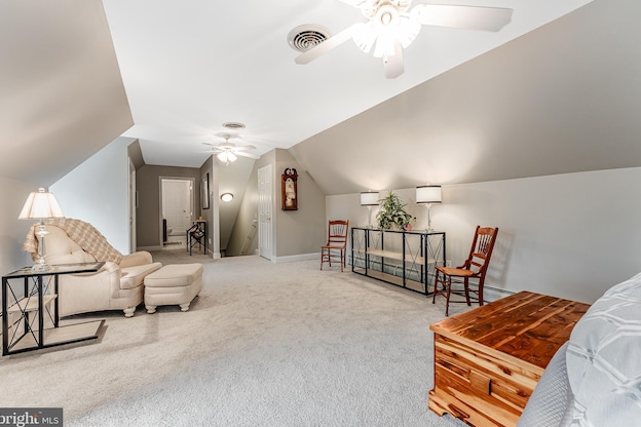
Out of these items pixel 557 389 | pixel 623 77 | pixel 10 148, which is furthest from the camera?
pixel 10 148

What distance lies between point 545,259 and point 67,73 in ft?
14.9

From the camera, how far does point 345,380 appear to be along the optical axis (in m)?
1.83

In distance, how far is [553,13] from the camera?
71.1 inches

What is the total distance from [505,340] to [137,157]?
7093 mm

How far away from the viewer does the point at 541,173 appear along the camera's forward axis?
9.69 feet

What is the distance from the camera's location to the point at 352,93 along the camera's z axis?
10.4 feet

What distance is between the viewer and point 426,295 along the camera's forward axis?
11.7 feet

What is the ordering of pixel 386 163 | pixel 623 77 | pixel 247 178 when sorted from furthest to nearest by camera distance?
pixel 247 178, pixel 386 163, pixel 623 77

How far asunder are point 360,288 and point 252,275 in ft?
6.08

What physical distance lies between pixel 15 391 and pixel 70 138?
2.59 m

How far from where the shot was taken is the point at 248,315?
9.73ft

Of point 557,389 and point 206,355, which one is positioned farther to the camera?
point 206,355

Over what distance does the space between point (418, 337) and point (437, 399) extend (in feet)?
3.00

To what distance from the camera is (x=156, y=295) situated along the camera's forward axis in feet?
9.77

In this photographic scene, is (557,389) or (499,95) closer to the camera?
(557,389)

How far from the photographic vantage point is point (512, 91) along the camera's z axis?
2.46m

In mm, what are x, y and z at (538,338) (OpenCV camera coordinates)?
(1097, 628, 1438)

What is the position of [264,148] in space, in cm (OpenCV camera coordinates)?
(-115, -133, 583)

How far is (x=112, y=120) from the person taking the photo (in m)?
3.57

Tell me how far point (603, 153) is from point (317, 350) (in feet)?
9.61

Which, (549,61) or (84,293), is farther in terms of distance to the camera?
(84,293)

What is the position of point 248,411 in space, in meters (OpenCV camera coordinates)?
(-0.40, 1.08, 1.56)
